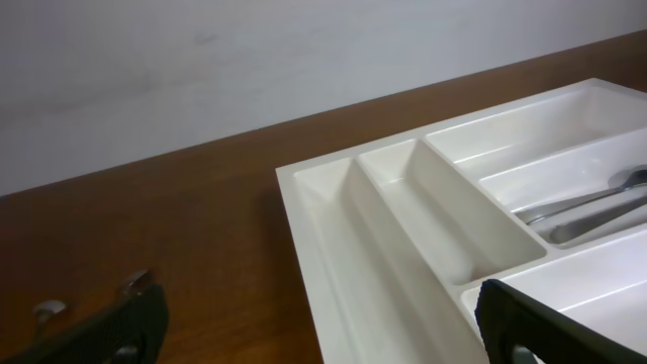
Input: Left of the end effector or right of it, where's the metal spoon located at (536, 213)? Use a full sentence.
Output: To line up with the metal spoon located at (536, 213), the gripper must shift right.
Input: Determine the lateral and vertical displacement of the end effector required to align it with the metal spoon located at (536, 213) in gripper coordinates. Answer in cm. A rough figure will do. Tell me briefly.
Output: Shift 21 centimeters right and 9 centimeters down.
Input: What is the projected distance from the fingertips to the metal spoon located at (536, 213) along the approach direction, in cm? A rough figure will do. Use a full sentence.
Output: The along-axis distance from the fingertips to the metal spoon located at (536, 213) works out to 20 centimeters.
